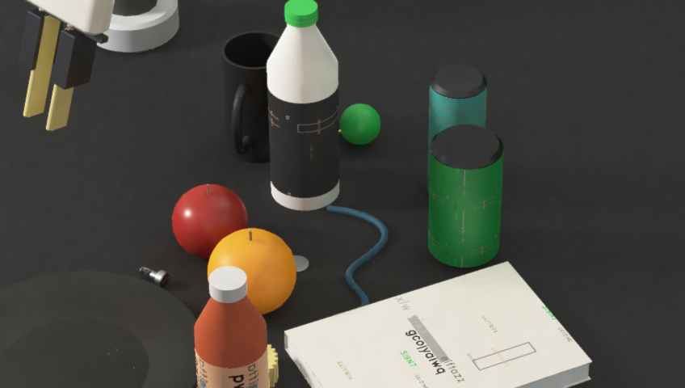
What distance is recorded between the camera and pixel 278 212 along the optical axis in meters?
2.055

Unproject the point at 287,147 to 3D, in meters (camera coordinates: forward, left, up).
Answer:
(2.016, 0.051, 0.043)

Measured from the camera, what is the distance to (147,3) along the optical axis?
226.7 cm

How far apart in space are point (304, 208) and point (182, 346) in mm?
235

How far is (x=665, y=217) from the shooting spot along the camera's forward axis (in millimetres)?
2043

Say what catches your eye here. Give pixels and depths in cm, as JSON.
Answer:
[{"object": "can", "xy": [464, 196], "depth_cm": 192.9}]

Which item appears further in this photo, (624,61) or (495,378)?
(624,61)

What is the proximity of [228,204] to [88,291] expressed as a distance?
0.489 feet

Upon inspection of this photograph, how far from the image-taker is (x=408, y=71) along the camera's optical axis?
7.357 feet

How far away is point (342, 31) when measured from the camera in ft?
7.560

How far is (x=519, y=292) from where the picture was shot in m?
1.926

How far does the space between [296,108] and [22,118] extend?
34.3cm

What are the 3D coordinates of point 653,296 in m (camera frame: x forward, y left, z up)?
(1.952, -0.281, -0.093)

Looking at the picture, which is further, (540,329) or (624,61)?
(624,61)

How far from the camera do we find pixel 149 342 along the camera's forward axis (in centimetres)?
189.8

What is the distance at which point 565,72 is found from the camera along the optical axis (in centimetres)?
223.9

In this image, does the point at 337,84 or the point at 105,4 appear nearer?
the point at 105,4

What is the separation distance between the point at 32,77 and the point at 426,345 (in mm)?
416
